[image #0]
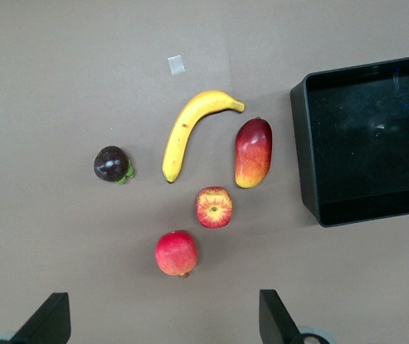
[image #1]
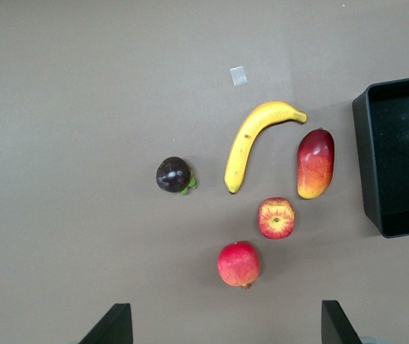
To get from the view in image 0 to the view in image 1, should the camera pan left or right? left
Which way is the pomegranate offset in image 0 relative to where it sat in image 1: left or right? left
